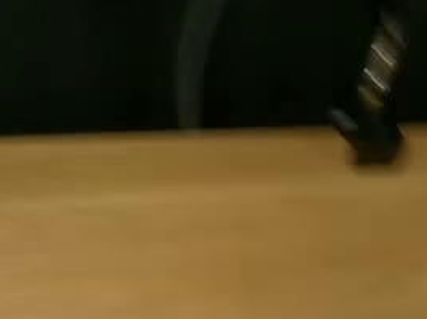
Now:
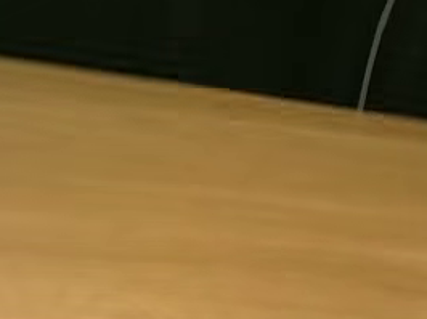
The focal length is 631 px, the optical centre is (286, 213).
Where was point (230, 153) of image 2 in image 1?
[40, 269]
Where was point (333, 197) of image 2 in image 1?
out of view
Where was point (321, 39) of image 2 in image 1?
[146, 28]
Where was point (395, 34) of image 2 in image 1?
[231, 14]
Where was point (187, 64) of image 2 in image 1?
out of view
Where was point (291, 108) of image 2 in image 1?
[113, 154]
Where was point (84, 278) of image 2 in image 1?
out of view
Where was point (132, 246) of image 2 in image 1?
out of view
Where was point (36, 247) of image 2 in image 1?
out of view
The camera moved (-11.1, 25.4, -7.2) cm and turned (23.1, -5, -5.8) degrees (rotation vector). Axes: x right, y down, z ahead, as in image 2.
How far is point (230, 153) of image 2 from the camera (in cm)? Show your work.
In image 1: (40, 269)
Lens distortion: small
With the camera's turn undone = (40, 269) rotated by (-23.1, 5, 5.8) degrees = (59, 517)
Parallax in y = 517 − 153 = 364 px
Pixels from centre = 517 − 213 = 304 px
Depth = (focal length × move down − pixels from centre × move ahead) / parallax = (631 × 25.4 − 304 × (-7.2)) / 364 = (16027.4 − (-2188.8)) / 364 = 18216.2 / 364 = 50.0 cm
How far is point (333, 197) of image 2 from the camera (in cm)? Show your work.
In image 1: out of view, so can't triangulate
Estimated depth ≈ 46.3 cm
